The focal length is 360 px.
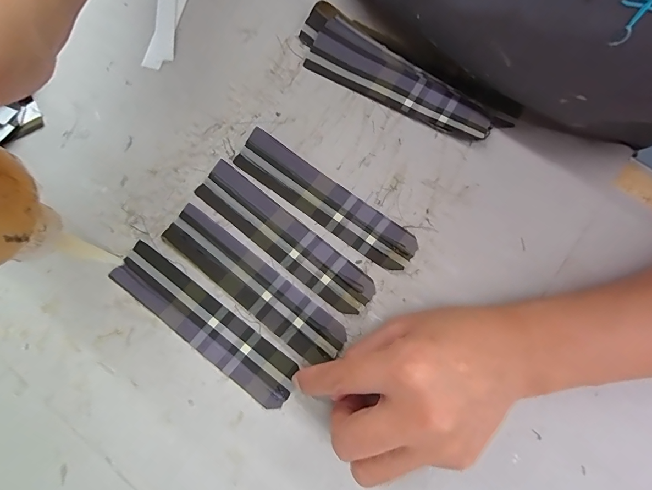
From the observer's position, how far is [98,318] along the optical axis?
23.7 centimetres

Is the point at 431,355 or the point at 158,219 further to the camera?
the point at 158,219

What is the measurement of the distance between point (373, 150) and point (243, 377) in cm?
17.8

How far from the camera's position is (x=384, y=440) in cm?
17.3

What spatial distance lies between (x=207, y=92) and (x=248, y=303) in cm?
16.2

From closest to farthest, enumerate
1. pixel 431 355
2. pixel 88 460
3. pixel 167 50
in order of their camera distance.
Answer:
1. pixel 431 355
2. pixel 88 460
3. pixel 167 50

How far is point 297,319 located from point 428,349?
92 millimetres

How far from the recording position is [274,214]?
0.254 meters

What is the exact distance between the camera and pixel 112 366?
0.230 m

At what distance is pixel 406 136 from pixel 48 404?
11.62 inches

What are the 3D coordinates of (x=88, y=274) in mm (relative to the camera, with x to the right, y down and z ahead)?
(-160, 20, 244)

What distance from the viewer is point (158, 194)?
0.259 m

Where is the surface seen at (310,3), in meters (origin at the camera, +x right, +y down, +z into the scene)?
(-0.012, -0.191, 0.287)

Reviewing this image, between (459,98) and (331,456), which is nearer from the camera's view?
(331,456)

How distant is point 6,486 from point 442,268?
299 mm

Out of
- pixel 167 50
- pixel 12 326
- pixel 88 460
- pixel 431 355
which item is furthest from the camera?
pixel 167 50

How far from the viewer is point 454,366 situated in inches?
6.96

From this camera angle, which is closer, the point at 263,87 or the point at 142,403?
the point at 142,403

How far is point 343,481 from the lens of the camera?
217 mm

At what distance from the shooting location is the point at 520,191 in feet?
0.829

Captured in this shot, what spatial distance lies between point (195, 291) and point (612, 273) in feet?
0.895

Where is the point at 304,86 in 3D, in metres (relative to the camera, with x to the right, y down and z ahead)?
(-0.016, -0.121, 0.276)

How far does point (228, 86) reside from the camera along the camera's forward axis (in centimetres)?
27.4
